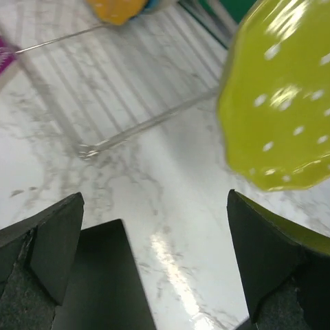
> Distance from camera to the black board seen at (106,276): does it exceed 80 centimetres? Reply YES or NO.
NO
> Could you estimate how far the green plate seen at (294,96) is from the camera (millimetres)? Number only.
217
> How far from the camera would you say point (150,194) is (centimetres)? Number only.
40.7
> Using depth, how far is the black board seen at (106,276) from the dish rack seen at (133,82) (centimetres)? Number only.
30.8
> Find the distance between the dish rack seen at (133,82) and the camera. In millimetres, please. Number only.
459
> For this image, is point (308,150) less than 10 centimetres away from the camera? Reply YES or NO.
NO
